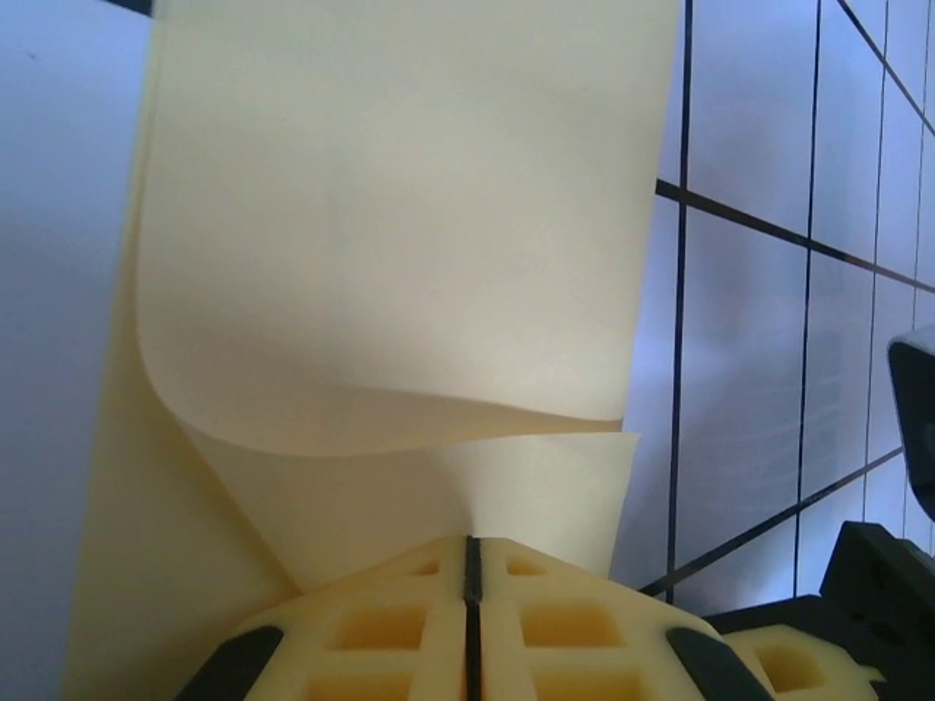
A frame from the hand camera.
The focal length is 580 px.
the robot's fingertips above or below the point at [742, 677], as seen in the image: above
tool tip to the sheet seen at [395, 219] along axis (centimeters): 1.9
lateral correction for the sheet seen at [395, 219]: left
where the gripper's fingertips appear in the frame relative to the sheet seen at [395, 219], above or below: below
